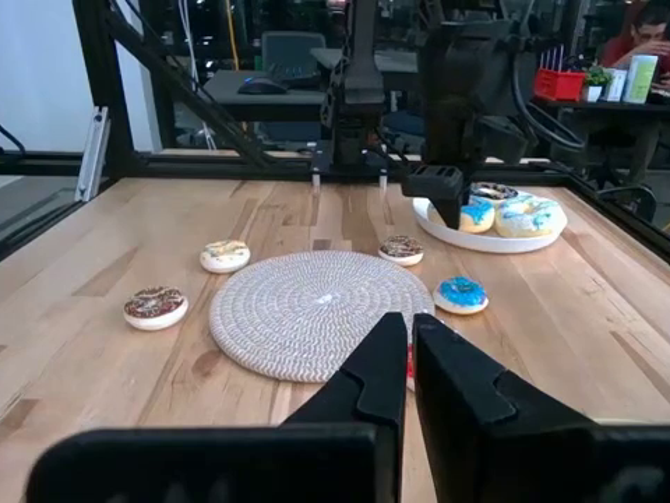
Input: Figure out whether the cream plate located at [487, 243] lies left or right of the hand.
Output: Right
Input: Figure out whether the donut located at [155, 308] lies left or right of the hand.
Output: Left
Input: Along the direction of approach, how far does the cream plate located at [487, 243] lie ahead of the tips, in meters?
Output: 0.387 m
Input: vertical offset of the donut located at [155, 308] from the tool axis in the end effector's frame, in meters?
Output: Down: 0.118 m
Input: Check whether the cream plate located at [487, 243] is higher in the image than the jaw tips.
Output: Yes
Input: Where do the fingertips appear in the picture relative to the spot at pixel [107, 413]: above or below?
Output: Above
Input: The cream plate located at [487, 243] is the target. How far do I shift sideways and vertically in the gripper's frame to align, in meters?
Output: Right: 0.121 m; down: 0.114 m
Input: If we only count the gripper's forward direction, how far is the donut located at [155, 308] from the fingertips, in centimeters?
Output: 23.7 cm
